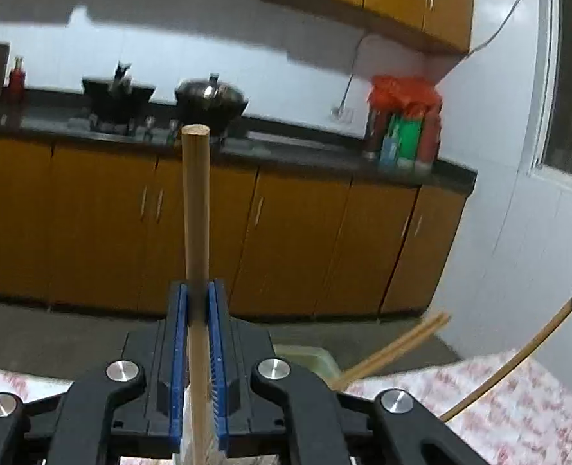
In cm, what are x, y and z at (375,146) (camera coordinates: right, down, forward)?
(50.7, -45.6, 212.8)

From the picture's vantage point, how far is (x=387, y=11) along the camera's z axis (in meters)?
1.643

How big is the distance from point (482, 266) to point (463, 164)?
1.802ft

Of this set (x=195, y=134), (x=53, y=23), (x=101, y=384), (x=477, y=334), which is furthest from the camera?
(x=477, y=334)

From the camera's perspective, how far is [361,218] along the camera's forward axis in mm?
1735

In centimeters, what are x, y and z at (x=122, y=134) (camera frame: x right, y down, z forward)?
(-58.5, -35.5, 131.4)

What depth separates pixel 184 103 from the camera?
5.052ft

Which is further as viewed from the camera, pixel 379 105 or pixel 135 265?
pixel 379 105

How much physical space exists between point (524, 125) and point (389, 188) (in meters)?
0.769

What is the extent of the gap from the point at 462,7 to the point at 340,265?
1.543 m

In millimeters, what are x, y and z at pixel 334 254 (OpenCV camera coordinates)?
(217, 97, 1756)

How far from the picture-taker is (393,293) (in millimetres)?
1994

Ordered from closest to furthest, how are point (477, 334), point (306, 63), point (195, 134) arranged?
1. point (195, 134)
2. point (477, 334)
3. point (306, 63)

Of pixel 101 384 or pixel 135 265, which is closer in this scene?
pixel 101 384

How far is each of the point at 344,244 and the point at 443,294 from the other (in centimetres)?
75.5

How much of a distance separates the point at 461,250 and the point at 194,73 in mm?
1643

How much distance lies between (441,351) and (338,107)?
4.658 ft

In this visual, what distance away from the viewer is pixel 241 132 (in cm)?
192.0

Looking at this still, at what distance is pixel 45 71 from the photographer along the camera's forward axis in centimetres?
150.2

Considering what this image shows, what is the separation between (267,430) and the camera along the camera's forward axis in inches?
2.74

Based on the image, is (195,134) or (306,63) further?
(306,63)

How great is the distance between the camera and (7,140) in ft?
3.595

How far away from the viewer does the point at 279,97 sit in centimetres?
197.9
